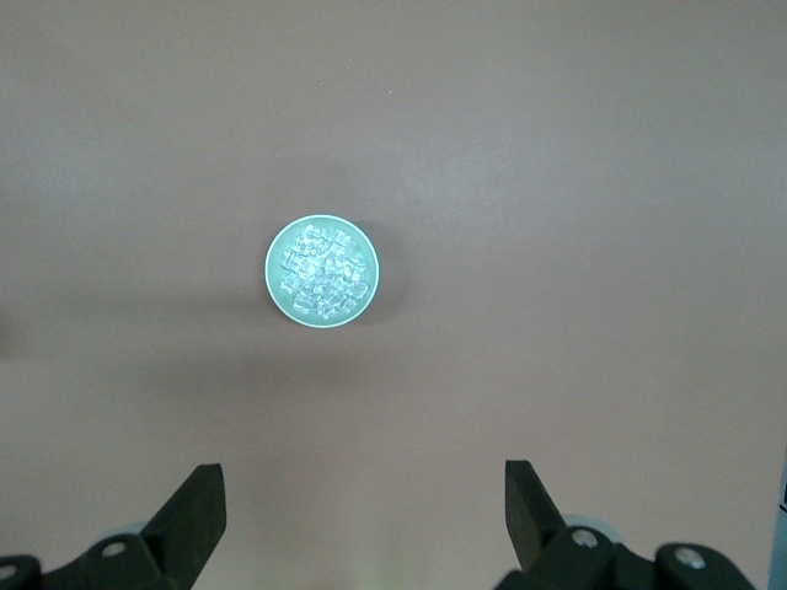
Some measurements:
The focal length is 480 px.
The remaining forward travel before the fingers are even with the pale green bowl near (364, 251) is forty-four centimetres.
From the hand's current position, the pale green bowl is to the left.
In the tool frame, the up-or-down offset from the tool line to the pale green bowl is seven centimetres up.
